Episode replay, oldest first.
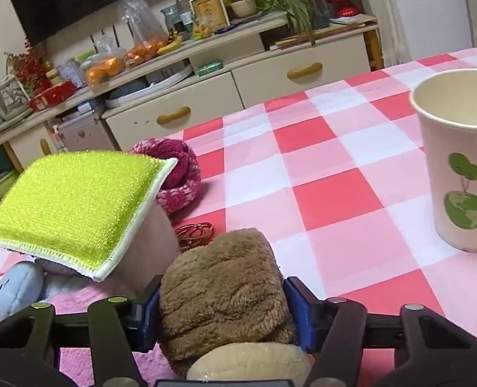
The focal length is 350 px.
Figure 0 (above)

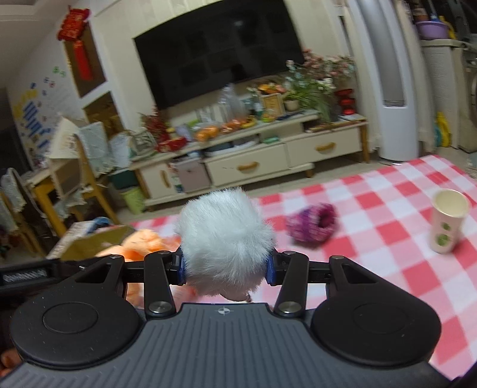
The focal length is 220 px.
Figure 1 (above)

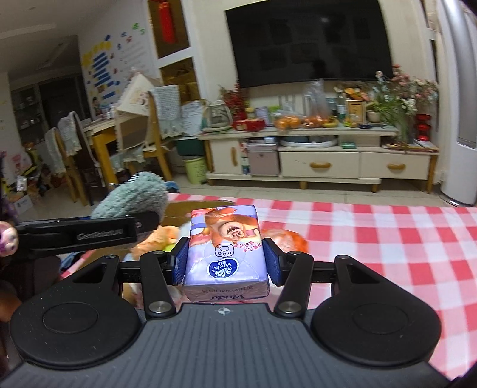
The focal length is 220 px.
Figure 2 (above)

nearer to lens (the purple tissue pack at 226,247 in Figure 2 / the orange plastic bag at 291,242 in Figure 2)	the purple tissue pack
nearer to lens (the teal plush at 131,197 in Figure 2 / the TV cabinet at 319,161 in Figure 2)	the teal plush
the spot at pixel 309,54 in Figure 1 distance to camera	49.5 in
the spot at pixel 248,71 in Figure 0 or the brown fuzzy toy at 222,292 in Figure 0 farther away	the spot at pixel 248,71 in Figure 0
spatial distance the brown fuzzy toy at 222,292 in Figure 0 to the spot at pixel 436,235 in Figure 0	5.7 in
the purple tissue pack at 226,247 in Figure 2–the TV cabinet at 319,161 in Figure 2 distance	51.9 in
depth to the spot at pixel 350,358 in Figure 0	2.6 in
